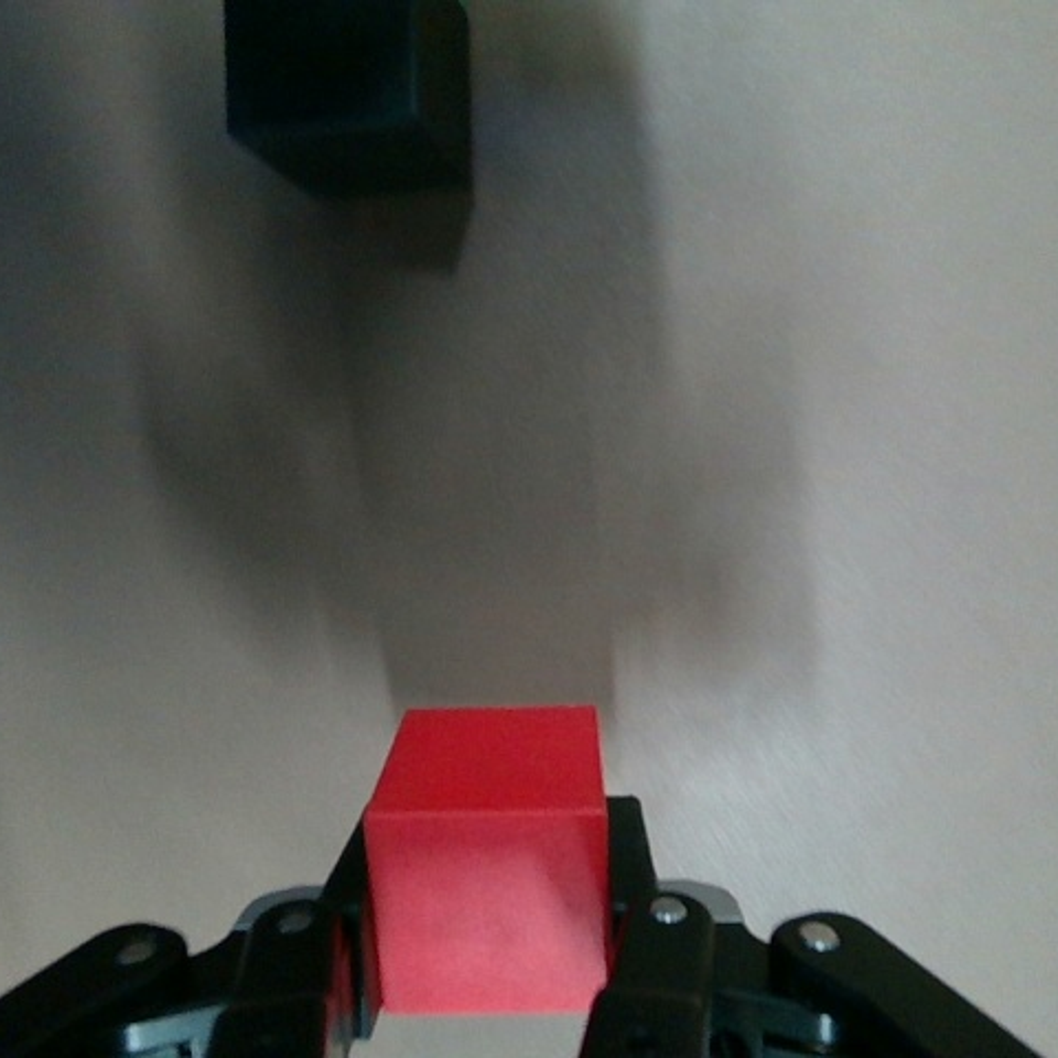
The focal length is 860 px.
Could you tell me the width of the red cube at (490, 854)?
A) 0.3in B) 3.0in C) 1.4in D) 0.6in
C
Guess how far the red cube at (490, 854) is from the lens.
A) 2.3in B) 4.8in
B
